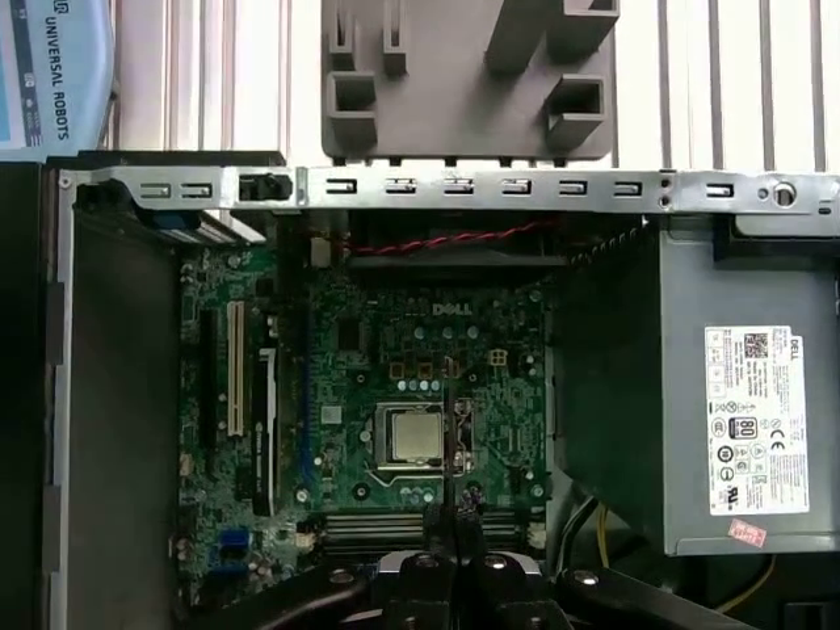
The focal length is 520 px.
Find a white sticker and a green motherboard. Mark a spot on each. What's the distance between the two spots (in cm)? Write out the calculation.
White sticker: pixel (754, 361), depth ≈ 21.5 cm
Green motherboard: pixel (391, 357), depth ≈ 34.9 cm
Gap across the image ≈ 15.9 cm
Depth gap = 34.9 - 21.5 = 13.4 cm
Distance = sqrt(gap across the image^2 + depth gap^2) = sqrt(15.9^2 + 13.4^2) = 20.8 cm
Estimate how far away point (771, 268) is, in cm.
21.6
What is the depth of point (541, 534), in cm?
33.9
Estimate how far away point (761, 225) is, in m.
0.20
